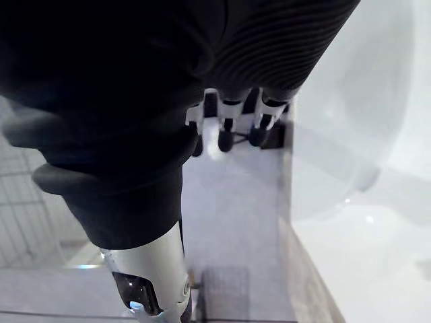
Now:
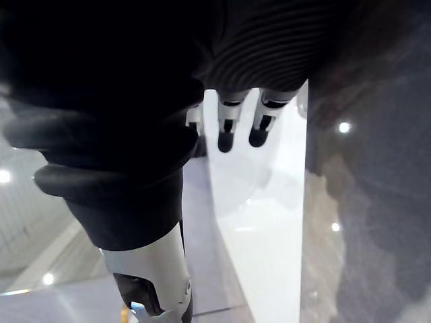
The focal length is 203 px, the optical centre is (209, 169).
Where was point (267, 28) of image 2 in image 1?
on the gripper
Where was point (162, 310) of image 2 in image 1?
on the gripper
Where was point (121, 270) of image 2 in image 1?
on the gripper
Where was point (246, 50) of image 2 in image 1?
on the gripper
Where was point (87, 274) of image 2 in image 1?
hidden
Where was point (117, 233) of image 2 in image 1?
on the gripper
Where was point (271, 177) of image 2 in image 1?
[383, 177]
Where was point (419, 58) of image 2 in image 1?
out of view
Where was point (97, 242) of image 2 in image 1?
on the gripper
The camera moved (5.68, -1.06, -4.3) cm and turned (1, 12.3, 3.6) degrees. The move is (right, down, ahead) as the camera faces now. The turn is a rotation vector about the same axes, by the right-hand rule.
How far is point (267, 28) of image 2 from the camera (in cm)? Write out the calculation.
Match in image 1: it moves with the camera, so can't triangulate
Depth by eye ≈ 6.3 cm
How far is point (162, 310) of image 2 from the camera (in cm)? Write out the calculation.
Match in image 1: it moves with the camera, so can't triangulate
Depth by eye ≈ 7.8 cm
